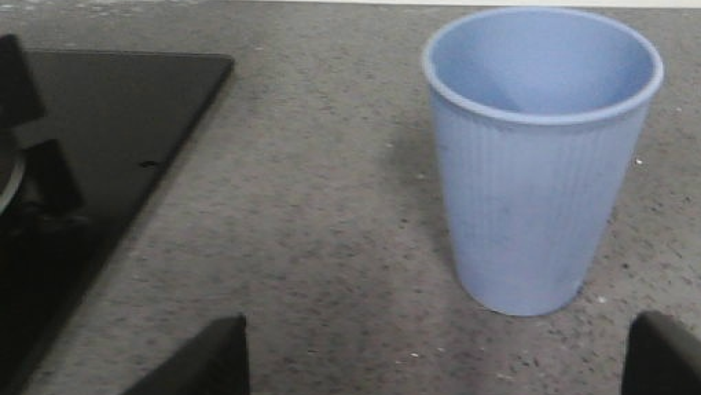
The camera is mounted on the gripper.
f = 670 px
(1) Could you estimate how far the light blue cup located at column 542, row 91 is from the fingertips of the gripper? Round it. Don't use digits.
Solution: seventeen centimetres
